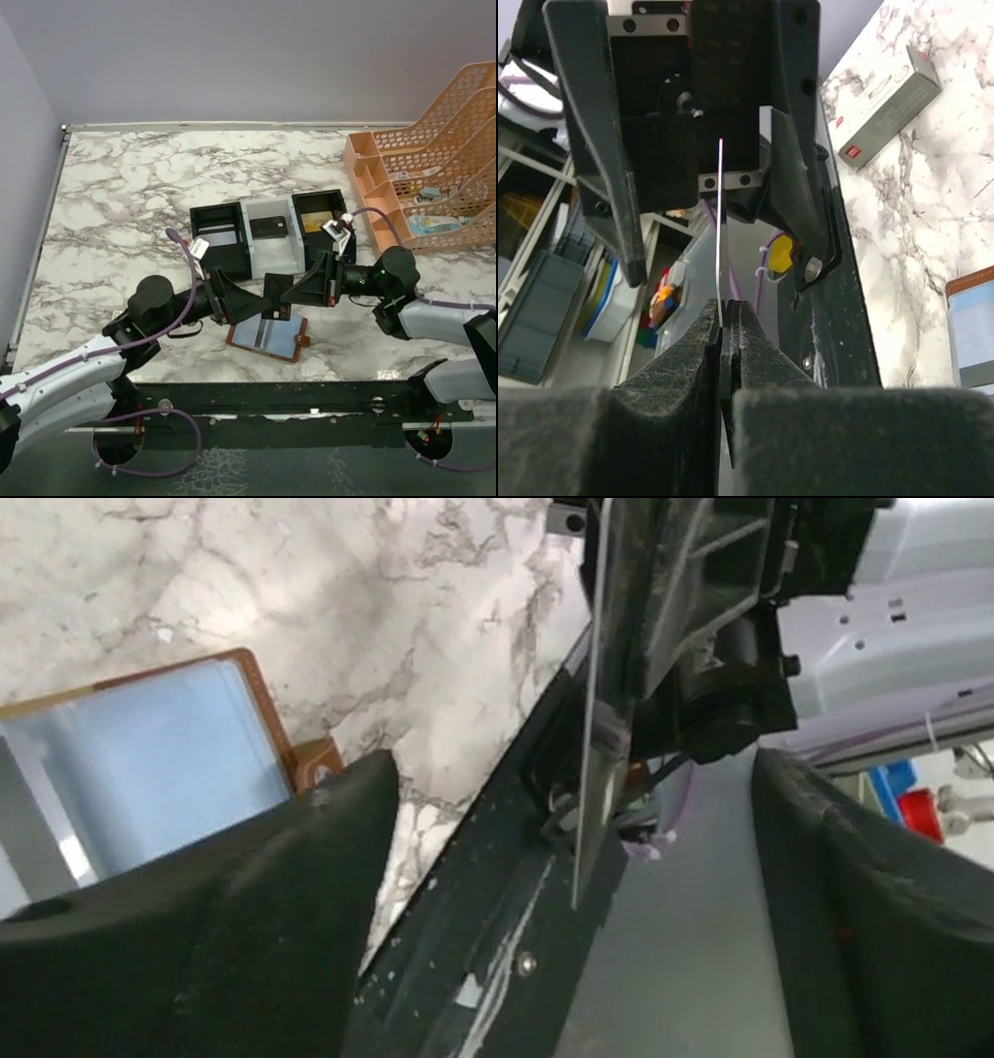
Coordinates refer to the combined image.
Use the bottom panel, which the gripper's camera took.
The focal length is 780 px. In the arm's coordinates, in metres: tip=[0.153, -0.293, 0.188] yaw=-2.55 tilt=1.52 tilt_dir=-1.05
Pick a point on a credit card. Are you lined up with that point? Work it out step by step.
Credit card: at (615, 641)
Spot straight below the gripper: (57, 912)
Error right in the picture ≈ 0.007 m
Error up in the picture ≈ 0.032 m
Picture right, in the arm's axes = (cos(yaw), sin(yaw)) = (cos(-2.55), sin(-2.55)) = (-0.830, -0.558)
Picture up, in the arm's axes = (-sin(yaw), cos(yaw)) = (0.558, -0.830)
Move = error right × picture right + error up × picture up = 0.007 × (-0.830, -0.558) + 0.032 × (0.558, -0.830) = (0.012, -0.030) m
Goal = tip + move = (0.153, -0.293) + (0.012, -0.030) = (0.165, -0.323) m
Distance to move = √(0.012² + (-0.030)²) = 0.032 m
Lined up (within 0.02 m)? 0.032 ≥ 0.02, so no
